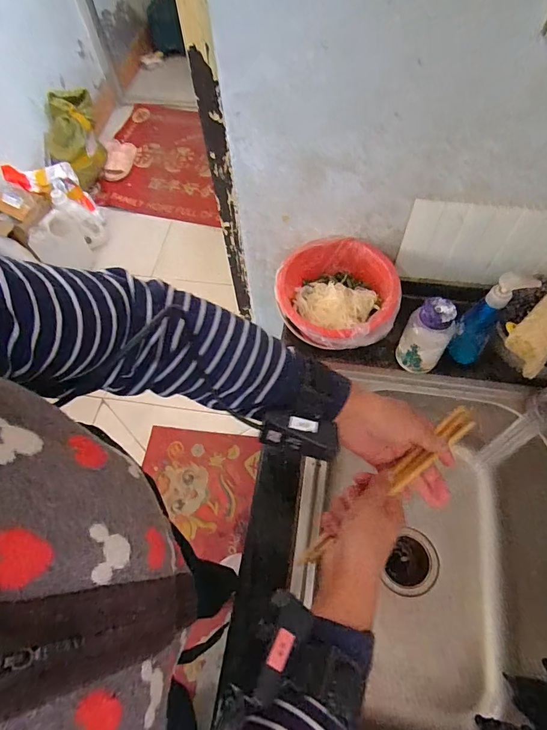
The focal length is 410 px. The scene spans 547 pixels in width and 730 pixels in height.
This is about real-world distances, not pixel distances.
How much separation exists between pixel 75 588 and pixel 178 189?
2.120m

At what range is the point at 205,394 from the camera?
377mm

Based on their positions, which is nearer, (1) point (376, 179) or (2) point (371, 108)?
(2) point (371, 108)

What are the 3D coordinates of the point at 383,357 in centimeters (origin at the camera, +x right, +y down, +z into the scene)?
(18.5, -1.3, 69.2)

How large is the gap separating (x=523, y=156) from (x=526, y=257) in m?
0.173

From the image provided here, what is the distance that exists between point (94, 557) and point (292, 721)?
191 mm

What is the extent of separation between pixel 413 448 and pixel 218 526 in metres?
0.985

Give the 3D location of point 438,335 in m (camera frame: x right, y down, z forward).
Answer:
(0.238, -0.042, 0.592)

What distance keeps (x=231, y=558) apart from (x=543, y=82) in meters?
1.215

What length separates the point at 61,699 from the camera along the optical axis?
17.2 cm

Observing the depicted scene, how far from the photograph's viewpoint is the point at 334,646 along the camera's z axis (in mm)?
311

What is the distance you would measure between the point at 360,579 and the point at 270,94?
1.758 ft

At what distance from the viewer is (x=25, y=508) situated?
18.7cm

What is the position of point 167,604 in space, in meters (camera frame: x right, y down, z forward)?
(-0.067, 0.151, 0.259)

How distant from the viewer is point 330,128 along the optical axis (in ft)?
1.689

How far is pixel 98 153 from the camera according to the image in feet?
6.526

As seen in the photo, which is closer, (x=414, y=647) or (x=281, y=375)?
(x=281, y=375)

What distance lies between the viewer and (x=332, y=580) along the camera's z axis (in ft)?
1.192

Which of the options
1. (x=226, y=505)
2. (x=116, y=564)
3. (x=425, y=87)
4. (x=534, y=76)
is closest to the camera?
(x=116, y=564)

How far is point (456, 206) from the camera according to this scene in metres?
0.564

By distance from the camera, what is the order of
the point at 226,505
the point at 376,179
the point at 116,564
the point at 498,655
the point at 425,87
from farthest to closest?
1. the point at 226,505
2. the point at 498,655
3. the point at 376,179
4. the point at 425,87
5. the point at 116,564

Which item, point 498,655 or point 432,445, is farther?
point 498,655

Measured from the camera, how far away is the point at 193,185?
79.99 inches
